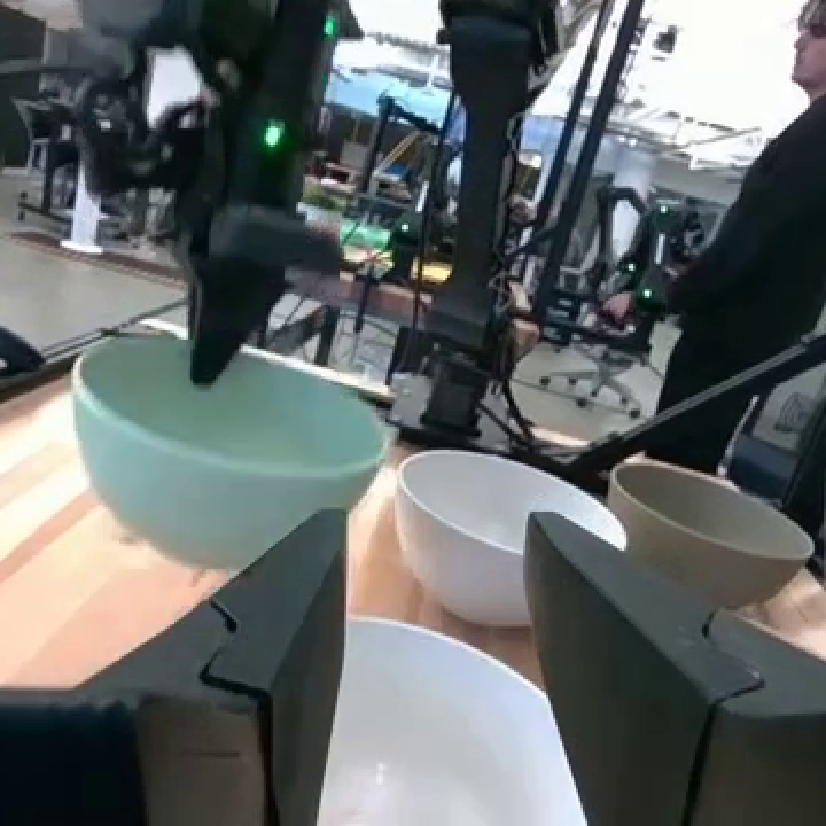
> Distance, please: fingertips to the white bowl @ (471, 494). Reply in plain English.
The gap from the gripper tips to the white bowl @ (471, 494) is around 431 millimeters.
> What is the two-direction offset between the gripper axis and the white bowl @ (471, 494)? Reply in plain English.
Aligning the claw with the white bowl @ (471, 494) in the gripper's own frame takes 53 millimeters to the right and 178 millimeters down.
